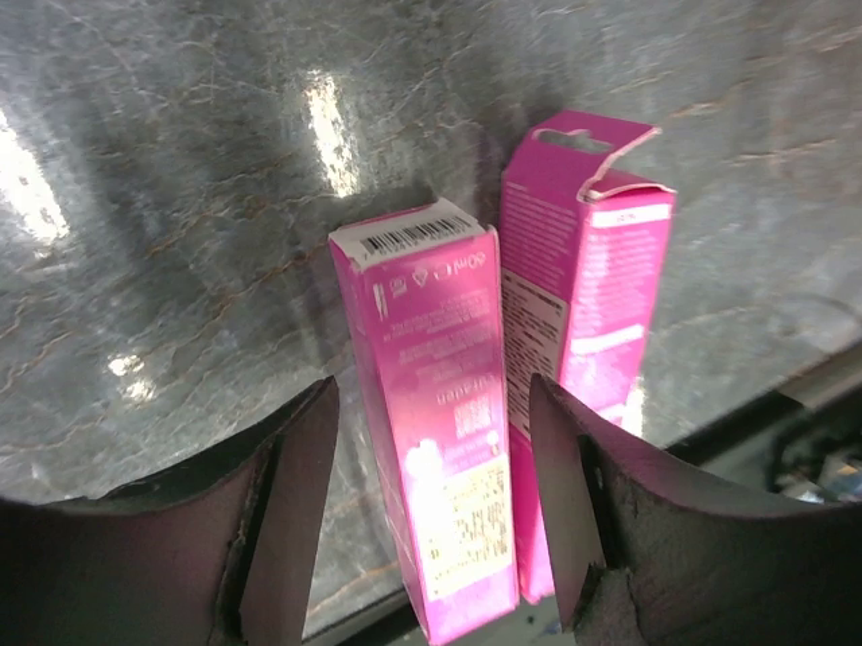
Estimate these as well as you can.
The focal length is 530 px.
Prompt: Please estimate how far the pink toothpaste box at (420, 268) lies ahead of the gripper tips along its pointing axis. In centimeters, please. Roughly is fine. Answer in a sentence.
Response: Projected onto the approach axis, the distance from the fingertips to the pink toothpaste box at (420, 268) comes to 1 centimeter.

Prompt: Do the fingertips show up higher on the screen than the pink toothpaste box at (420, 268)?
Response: No.

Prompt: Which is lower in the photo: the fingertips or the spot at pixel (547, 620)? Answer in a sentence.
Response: In the photo, the spot at pixel (547, 620) appears lower than the fingertips.

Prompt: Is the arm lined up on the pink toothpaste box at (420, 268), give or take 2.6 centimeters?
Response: No

